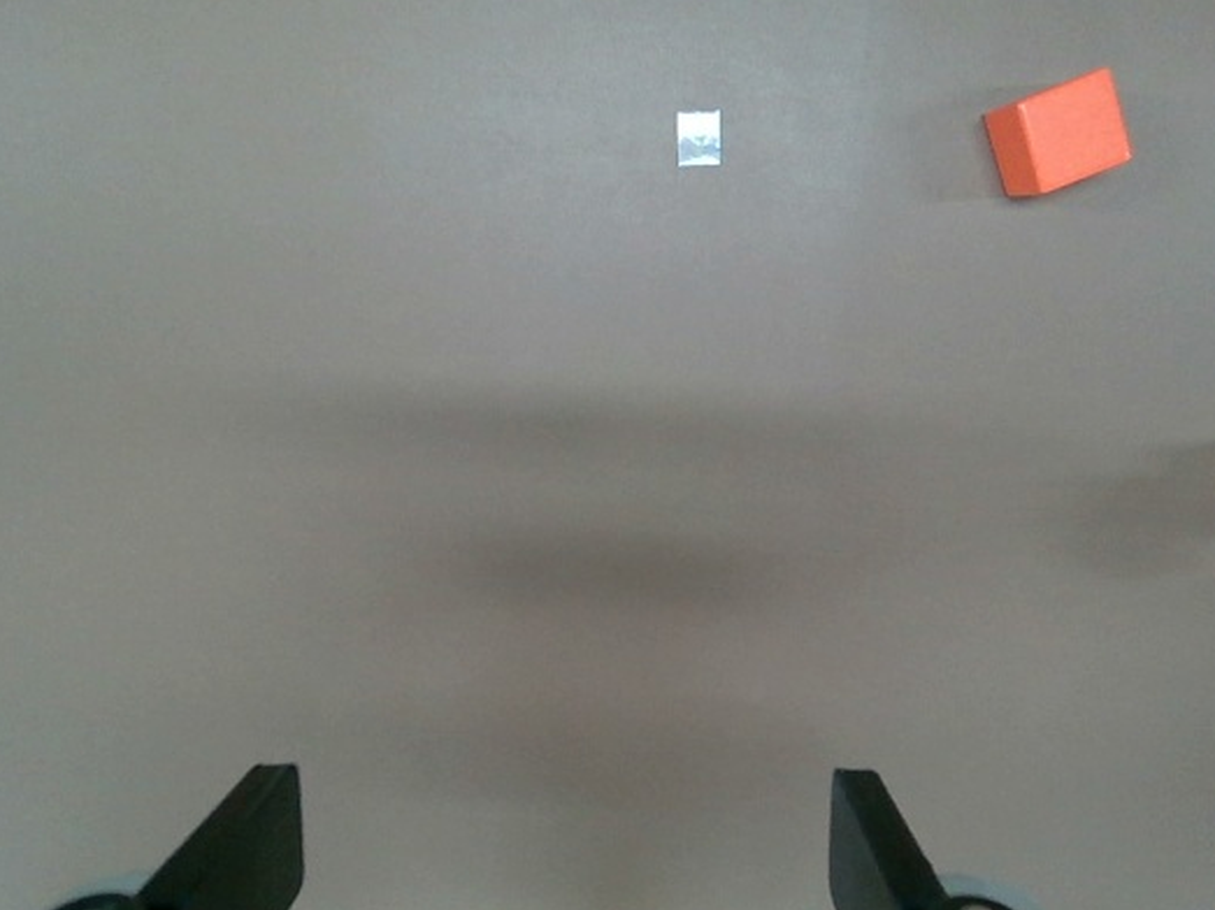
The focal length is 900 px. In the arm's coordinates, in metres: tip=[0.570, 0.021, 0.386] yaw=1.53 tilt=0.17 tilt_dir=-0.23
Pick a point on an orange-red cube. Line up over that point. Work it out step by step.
Orange-red cube: pixel (1065, 135)
Going straight down, the gripper lands at: (626, 390)
Offset right in the image ≈ 0.233 m
Offset up in the image ≈ 0.139 m
Image right, in the arm's axes = (cos(yaw), sin(yaw)) = (cos(1.53), sin(1.53)) = (0.041, 0.999)
Image up, in the arm's axes = (-sin(yaw), cos(yaw)) = (-0.999, 0.041)
Move = offset right × image right + offset up × image up = 0.233 × (0.041, 0.999) + 0.139 × (-0.999, 0.041) = (-0.129, 0.238) m
New position = tip + move = (0.570, 0.021) + (-0.129, 0.238) = (0.441, 0.259) m
Distance to move = √((-0.129)² + 0.238²) = 0.271 m
Lined up already (within 0.02 m)? 0.271 ≥ 0.02, so no
